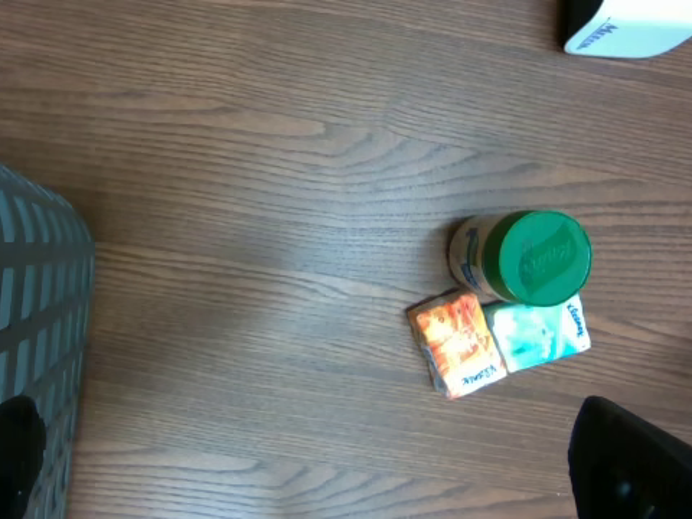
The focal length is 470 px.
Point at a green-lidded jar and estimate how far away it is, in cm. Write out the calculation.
Pixel: (521, 253)
Endpoints: (449, 258), (591, 258)
Size in pixels = 591 − 449 = 142 px
True size ≈ 9.8 cm
Depth = focal length × true size / size in pixels = 470 × 9.8 / 142 = 32.4 cm
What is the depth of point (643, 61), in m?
0.393
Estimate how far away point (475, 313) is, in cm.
36.7
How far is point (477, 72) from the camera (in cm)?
38.6
